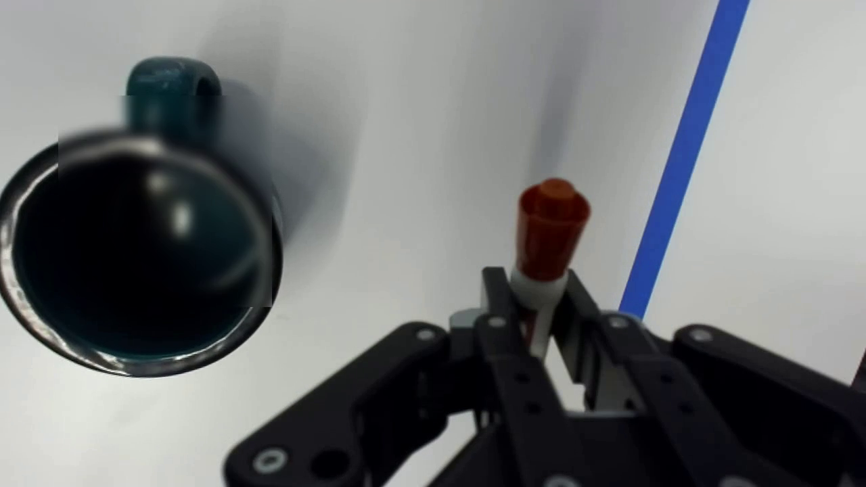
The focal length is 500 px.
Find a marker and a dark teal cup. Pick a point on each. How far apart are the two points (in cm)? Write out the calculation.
Marker: at (536, 286), depth ≈ 14.6 cm
Dark teal cup: at (143, 249), depth ≈ 27.5 cm
Offset across the image ≈ 19.2 cm
Depth offset = 27.5 - 14.6 = 12.9 cm
Total distance = sqrt(offset across the image^2 + depth offset^2) = sqrt(19.2^2 + 12.9^2) = 23.1 cm
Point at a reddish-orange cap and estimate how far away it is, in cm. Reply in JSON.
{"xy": [557, 225], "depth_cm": 12.8}
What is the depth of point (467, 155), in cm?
32.2
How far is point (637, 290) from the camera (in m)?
0.36
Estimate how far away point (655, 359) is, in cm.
10.4
